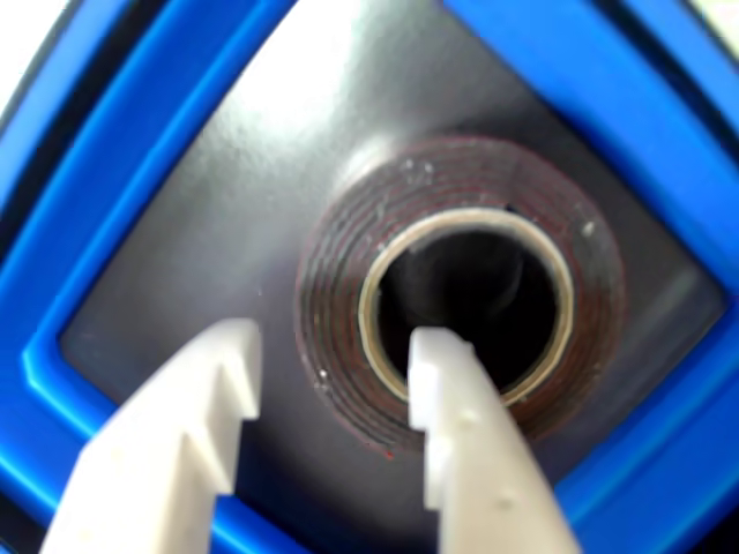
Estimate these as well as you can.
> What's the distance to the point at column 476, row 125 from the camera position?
4.8 inches
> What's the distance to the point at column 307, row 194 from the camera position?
5.2 inches
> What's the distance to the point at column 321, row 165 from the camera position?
5.1 inches
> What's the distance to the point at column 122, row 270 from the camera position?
5.8 inches
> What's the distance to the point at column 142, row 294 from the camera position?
5.8 inches
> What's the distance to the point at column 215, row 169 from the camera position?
5.2 inches
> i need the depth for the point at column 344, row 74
4.8 inches
